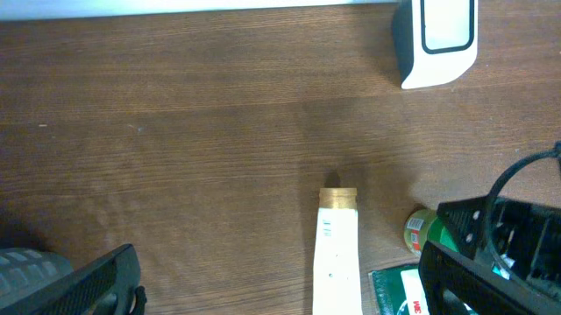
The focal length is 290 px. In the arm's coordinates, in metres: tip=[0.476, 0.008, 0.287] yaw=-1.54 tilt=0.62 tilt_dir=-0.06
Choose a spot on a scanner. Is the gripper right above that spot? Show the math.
Scanner: at (437, 44)
Where the gripper would land: (265, 217)
Gap right in the picture ≈ 0.215 m
Gap up in the picture ≈ 0.222 m
Picture right, in the arm's axes = (cos(yaw), sin(yaw)) = (cos(-1.54), sin(-1.54)) = (0.031, -1.000)
Picture up, in the arm's axes = (-sin(yaw), cos(yaw)) = (1.000, 0.031)
Move = gap right × picture right + gap up × picture up = 0.215 × (0.031, -1.000) + 0.222 × (1.000, 0.031) = (0.229, -0.208) m
Goal = tip + move = (0.476, 0.008) + (0.229, -0.208) = (0.705, -0.200) m
Distance to move = √(0.229² + (-0.208)²) = 0.309 m
Lined up (within 0.02 m)? 0.309 ≥ 0.02, so no
